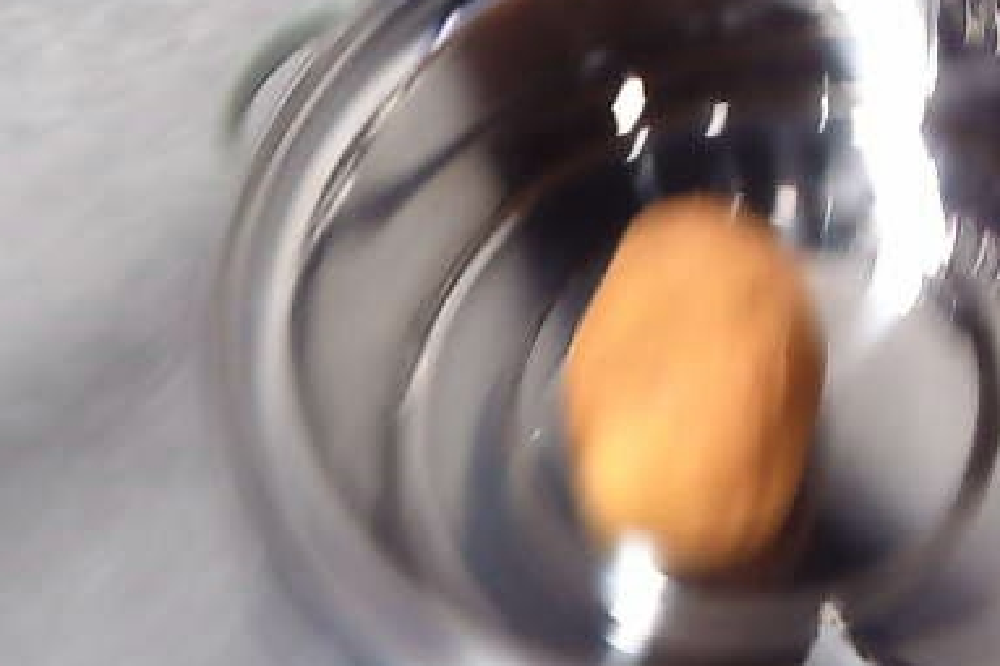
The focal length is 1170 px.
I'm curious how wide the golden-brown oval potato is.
~6.2cm.
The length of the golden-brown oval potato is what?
~8.7cm.
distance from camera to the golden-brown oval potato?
~27.4cm.
